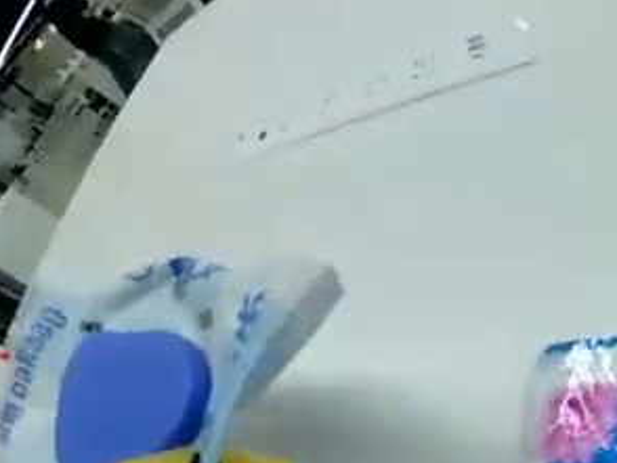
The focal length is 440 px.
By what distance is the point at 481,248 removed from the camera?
19.9cm

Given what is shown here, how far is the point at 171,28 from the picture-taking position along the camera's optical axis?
2.732 m

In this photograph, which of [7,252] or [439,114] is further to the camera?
[7,252]

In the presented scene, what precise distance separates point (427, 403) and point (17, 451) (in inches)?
17.23

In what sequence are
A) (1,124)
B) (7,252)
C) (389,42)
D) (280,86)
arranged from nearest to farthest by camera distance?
(389,42) → (280,86) → (7,252) → (1,124)

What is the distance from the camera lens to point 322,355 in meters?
0.222

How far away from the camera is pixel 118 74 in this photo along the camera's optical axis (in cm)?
339.1

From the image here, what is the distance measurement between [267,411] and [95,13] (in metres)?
3.678

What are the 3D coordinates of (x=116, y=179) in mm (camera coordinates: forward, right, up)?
(608, -283, 82)

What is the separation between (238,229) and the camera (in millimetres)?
332

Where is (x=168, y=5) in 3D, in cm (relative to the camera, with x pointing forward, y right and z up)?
(256.4, -85.0, 154.3)

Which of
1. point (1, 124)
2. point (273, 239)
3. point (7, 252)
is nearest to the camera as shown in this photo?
point (273, 239)

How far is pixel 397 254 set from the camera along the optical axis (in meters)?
0.229

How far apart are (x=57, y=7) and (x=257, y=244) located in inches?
142.41

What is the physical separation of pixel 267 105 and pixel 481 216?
0.269 m

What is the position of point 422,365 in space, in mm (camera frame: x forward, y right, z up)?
(185, 53, -58)

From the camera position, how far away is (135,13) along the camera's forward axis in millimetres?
2660

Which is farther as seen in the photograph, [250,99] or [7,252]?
[7,252]

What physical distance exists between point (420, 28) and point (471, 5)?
4.9cm

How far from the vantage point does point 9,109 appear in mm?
4440

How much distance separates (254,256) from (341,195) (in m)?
0.073

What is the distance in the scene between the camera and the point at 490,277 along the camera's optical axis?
0.620 ft

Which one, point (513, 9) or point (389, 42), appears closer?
point (513, 9)
